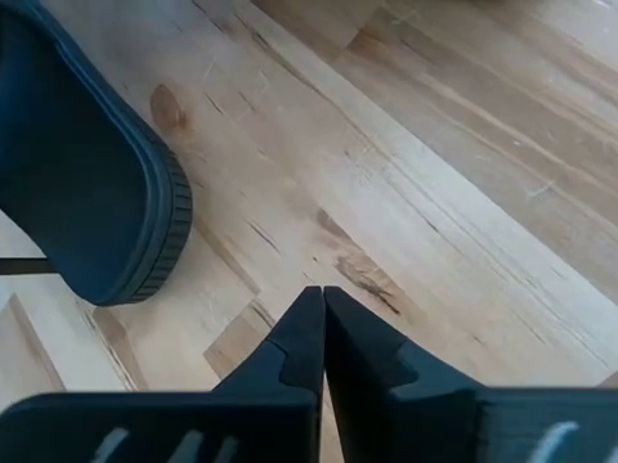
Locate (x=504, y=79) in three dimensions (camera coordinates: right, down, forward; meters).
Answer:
(0.067, -0.052, 0.146)

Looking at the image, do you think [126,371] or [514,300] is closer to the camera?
[514,300]

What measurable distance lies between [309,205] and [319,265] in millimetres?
25

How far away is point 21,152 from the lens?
0.204 metres

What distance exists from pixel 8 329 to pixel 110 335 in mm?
90

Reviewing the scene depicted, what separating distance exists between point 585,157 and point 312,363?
0.120m

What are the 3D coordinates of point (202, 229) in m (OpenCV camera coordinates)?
(-0.050, -0.001, 0.193)

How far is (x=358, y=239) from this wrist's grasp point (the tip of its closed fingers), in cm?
5.8

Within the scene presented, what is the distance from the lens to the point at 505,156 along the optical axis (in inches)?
5.69

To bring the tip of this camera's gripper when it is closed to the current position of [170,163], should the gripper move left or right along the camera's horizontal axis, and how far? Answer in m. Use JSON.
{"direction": "left", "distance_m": 0.064}

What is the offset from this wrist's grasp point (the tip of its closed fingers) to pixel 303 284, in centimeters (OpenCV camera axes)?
(-0.7, 0.3, 6.2)

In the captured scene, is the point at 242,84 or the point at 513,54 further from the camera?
the point at 242,84

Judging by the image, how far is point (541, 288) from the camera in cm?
13.8

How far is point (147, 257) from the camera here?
16.8cm

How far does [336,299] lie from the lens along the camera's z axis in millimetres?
96

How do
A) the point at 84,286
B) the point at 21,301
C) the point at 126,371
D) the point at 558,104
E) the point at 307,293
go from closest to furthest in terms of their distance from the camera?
1. the point at 307,293
2. the point at 558,104
3. the point at 84,286
4. the point at 126,371
5. the point at 21,301

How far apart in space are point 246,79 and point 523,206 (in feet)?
0.411

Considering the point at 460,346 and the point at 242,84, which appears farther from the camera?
the point at 242,84

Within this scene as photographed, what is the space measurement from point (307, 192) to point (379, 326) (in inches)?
3.90

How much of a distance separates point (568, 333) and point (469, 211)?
0.161ft

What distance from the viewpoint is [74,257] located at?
183 millimetres

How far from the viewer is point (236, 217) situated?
186 millimetres

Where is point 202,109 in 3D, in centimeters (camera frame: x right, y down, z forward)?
(-5.1, -5.8, 19.6)

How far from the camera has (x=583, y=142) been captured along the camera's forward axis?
136mm

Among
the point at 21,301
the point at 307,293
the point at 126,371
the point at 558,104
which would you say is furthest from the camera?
the point at 21,301

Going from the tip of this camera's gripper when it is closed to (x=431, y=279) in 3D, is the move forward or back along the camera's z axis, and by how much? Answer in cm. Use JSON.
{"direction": "forward", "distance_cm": 4.2}

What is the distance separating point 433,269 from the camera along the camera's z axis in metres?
0.152
